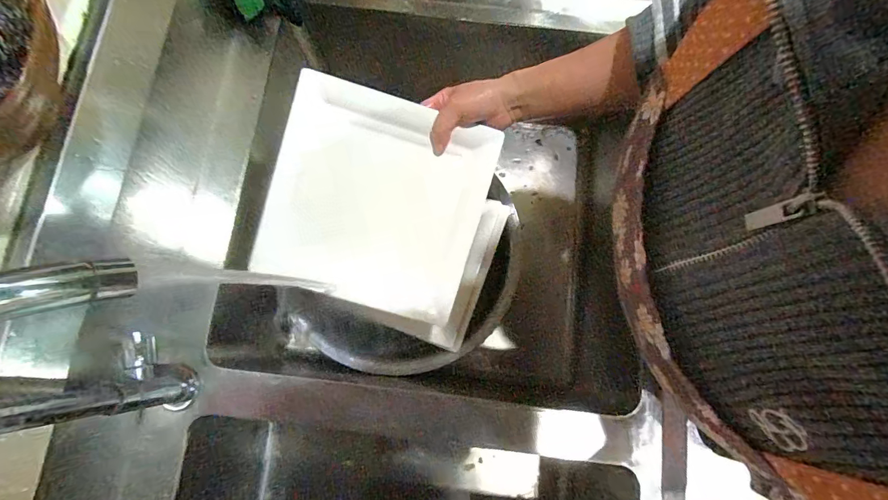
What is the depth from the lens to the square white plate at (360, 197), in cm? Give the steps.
Edges: (275, 164), (479, 224)
Real size across the line of sight ≈ 25.6 cm
Size in the image = sqrt((479 - 275)^2 + (224 - 164)^2) = 213 px
Focal length ≈ 420 px
Depth = focal length * real size / size in the image = 420 * 25.6 / 213 = 50.5 cm
